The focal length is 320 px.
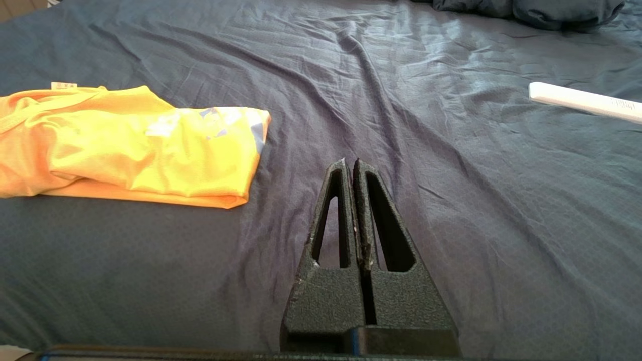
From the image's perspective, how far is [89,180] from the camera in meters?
0.346

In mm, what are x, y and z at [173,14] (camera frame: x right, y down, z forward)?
(-352, -397, 762)

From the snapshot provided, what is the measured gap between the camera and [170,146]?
0.359 m

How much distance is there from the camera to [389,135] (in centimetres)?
43.3

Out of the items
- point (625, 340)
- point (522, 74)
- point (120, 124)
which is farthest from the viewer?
point (522, 74)

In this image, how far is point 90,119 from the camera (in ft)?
1.195

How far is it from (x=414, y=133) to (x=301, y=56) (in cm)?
30.9

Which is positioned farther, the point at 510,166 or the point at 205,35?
the point at 205,35

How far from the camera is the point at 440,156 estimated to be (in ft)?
1.354

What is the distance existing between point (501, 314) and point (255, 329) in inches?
8.95

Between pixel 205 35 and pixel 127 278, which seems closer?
pixel 127 278

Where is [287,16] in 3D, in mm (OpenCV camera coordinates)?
(-88, -416, 813)

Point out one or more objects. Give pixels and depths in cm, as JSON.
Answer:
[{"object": "garment", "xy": [130, 146], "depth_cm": 34.6}]

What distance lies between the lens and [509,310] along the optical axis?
0.954 ft

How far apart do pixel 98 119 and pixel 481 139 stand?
1.586 feet

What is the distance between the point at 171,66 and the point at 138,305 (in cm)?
41.4

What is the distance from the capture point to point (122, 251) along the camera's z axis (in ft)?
1.024

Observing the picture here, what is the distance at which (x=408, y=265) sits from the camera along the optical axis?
9.1 centimetres
